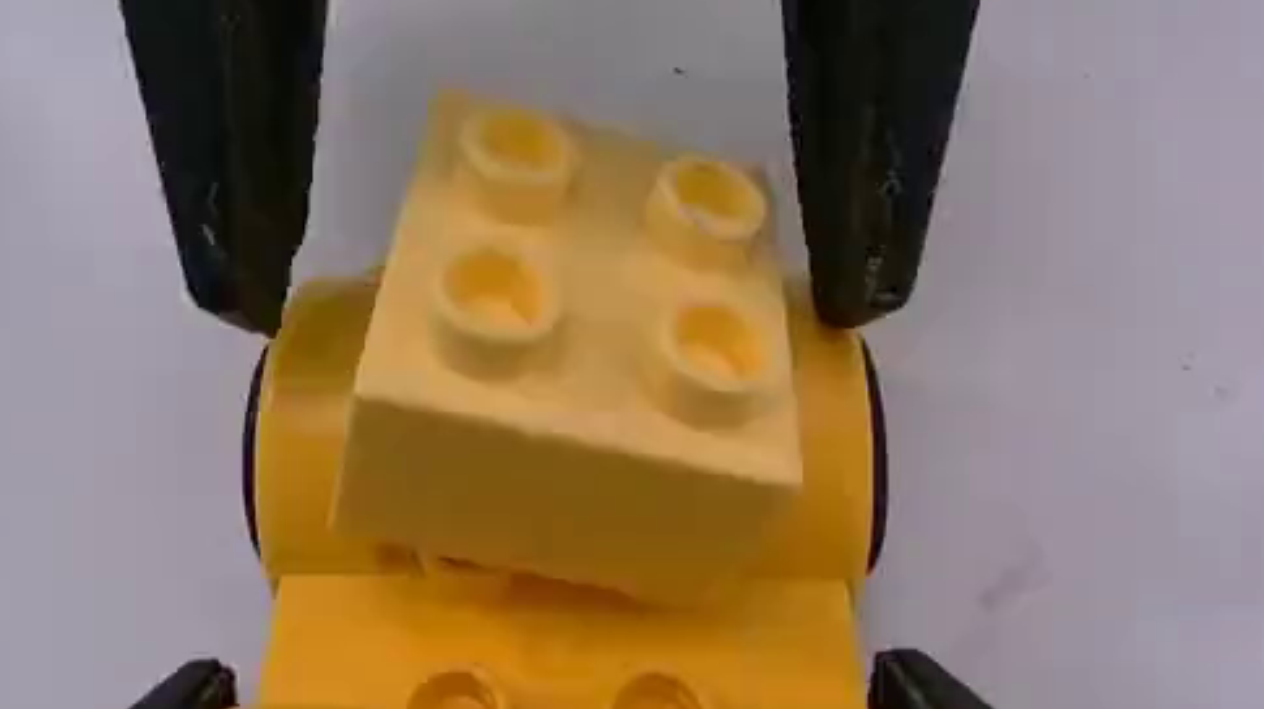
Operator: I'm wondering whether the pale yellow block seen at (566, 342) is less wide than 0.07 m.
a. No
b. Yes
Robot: b
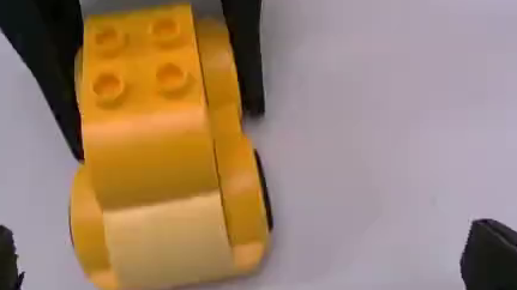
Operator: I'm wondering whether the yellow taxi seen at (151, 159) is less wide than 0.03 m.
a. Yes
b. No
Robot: b
